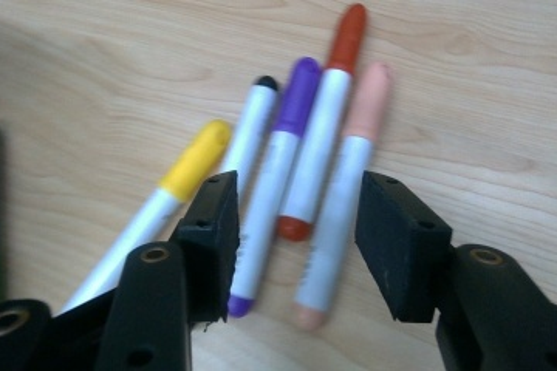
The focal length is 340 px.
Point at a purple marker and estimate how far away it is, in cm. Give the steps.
Location: (257, 228)
Edge pixels: (232, 316), (308, 57)
Span in the image = √((308 - 232)² + (316 - 57)²) = 270 px
Real span ≈ 13.4 cm
Depth = focal length · real span / span in the image = 340 · 13.4 / 270 = 16.9 cm
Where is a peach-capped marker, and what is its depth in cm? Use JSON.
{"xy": [317, 286], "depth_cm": 14.3}
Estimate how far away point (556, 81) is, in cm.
16.8
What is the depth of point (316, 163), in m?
0.16
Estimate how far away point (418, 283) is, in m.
0.07
